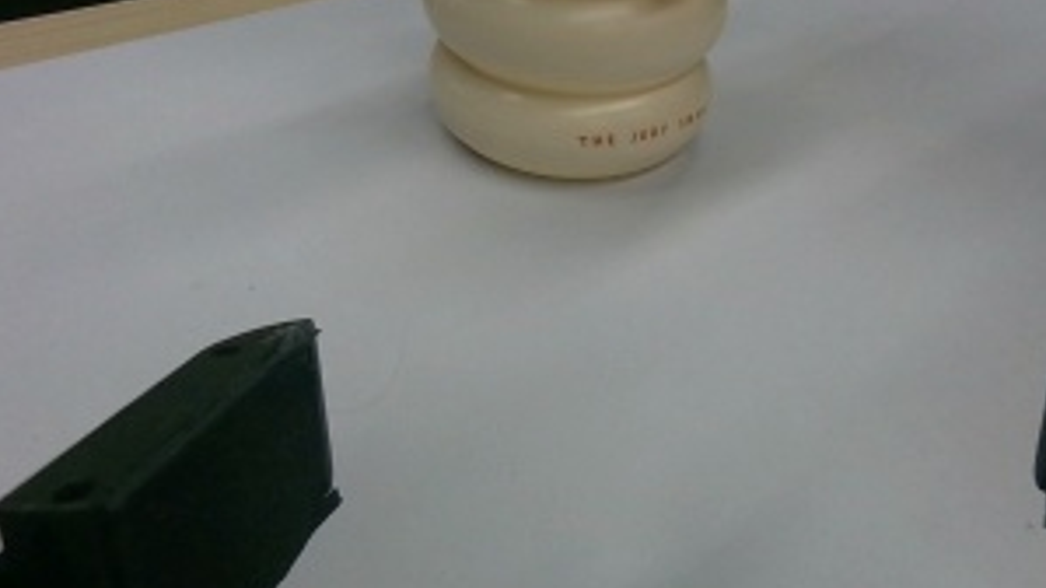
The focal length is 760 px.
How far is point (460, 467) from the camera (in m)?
0.18
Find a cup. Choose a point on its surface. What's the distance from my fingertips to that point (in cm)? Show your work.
Where the fingertips would meet: at (686, 341), depth ≈ 11.4 cm
Cup: at (582, 29), depth ≈ 22.6 cm
Ahead = object depth − fingertip depth = 22.6 − 11.4 = 11.2 cm
Right of the fingertips ≈ -2.1 cm
Down from the fingertips ≈ -8.5 cm
Total distance = √(ahead² + right² + down²) = √(11.2² + (-2.1)² + (-8.5)²) = 14.2 cm
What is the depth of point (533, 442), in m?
0.19
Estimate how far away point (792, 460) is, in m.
0.19
